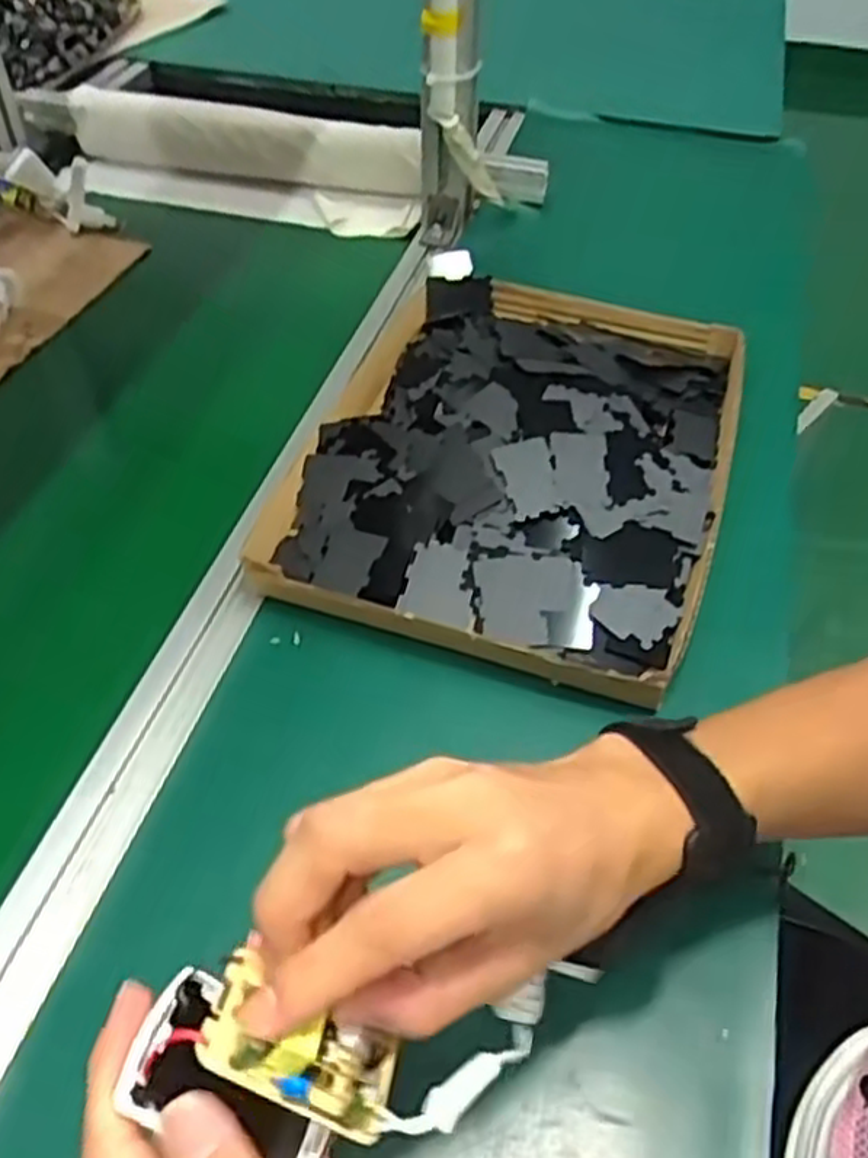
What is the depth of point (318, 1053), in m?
0.24
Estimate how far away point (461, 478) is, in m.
0.58
